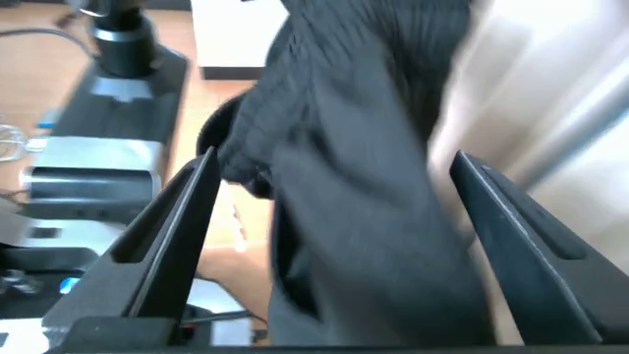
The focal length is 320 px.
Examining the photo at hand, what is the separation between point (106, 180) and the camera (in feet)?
1.277

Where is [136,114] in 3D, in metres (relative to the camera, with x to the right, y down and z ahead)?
(-0.251, -0.089, 0.451)

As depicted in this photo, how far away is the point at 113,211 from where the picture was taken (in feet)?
1.256

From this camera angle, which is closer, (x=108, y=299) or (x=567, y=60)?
(x=108, y=299)

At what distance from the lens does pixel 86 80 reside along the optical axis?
469 mm

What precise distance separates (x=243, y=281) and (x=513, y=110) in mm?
1056

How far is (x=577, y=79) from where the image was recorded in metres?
0.633

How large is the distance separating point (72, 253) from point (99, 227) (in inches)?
1.41

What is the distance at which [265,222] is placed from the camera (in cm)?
140.2

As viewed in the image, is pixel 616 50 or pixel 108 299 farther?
pixel 616 50

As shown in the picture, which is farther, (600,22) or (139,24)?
(600,22)

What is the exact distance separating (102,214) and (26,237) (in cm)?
7.1

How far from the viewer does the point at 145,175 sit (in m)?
0.399

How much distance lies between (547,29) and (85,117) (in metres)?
0.886

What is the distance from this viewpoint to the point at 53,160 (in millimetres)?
378

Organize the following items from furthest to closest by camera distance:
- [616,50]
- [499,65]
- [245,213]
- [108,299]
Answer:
[245,213], [499,65], [616,50], [108,299]

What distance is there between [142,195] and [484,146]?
88.9 centimetres

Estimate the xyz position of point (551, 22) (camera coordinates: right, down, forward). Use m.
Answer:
(0.511, -0.330, 0.667)

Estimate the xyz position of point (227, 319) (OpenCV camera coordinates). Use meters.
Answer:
(-0.238, 0.401, 0.892)

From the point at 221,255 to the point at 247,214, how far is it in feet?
0.704

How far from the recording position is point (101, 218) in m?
0.373

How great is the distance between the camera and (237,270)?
4.088 ft

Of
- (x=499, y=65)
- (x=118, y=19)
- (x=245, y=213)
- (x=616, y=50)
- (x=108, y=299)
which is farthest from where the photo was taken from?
(x=245, y=213)
